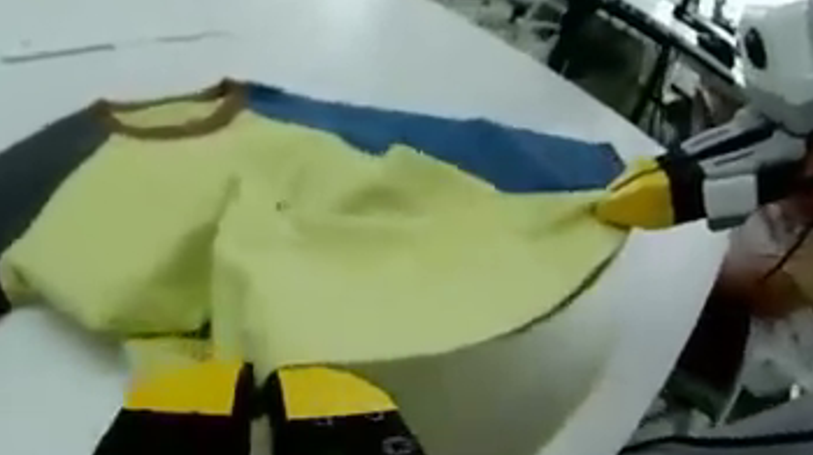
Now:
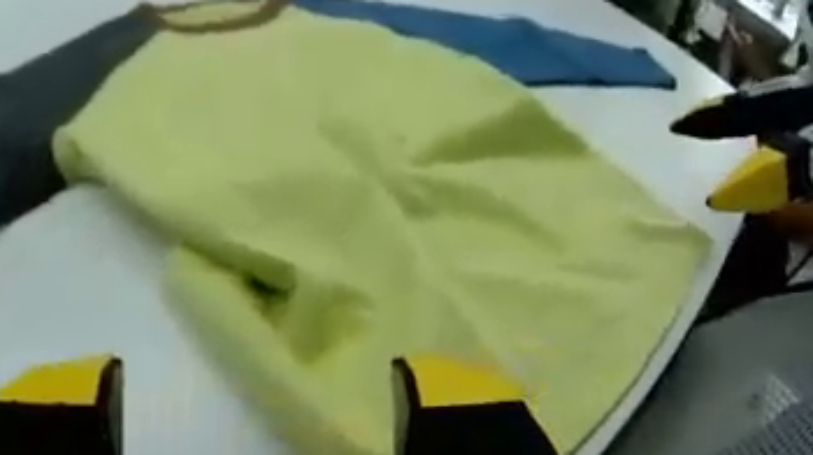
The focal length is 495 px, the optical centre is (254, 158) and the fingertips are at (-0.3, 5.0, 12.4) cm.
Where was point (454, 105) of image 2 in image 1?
[397, 224]
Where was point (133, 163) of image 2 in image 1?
[78, 283]
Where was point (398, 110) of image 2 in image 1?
[342, 230]
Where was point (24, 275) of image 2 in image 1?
out of view
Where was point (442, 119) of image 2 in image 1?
[384, 241]
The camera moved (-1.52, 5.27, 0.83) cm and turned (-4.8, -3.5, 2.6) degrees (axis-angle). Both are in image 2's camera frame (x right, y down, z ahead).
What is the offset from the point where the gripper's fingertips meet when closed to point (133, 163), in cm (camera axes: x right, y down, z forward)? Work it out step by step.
In image 1: (78, 283)
Lens distortion: too large to triangulate
Estimated depth ~ 26.6 cm
Right of the camera = (x - centre x) * depth / focal length = (133 - 254) * 26.6 / 495 = -6.5 cm
Down from the camera = (y - centre y) * depth / focal length = (163 - 158) * 26.6 / 495 = 0.3 cm
Offset = (right, down, depth) - fingertips = (-6.5, 0.3, 26.6) - (-0.3, 5.0, 12.4) = (-6.2, -4.7, 14.2) cm
Would closing now pinch that exact spot? no
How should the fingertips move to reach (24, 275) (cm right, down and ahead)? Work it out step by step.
In image 1: out of view, so can't triangulate
Estimated depth ~ 20.8 cm
Right of the camera ~ -10.7 cm
Down from the camera ~ 5.4 cm
Offset = (right, down, depth) - fingertips = (-10.7, 5.4, 20.8) - (-0.3, 5.0, 12.4) = (-10.4, 0.4, 8.4) cm
Would closing now pinch that exact spot? no
